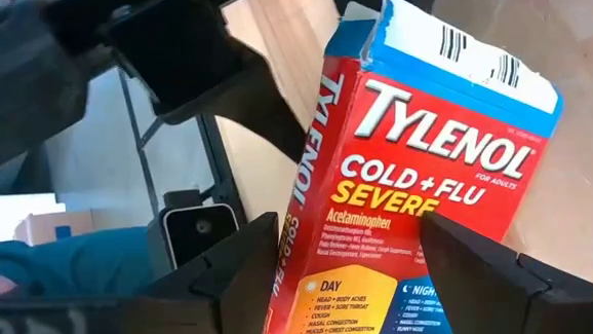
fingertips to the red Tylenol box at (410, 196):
2.4 centimeters
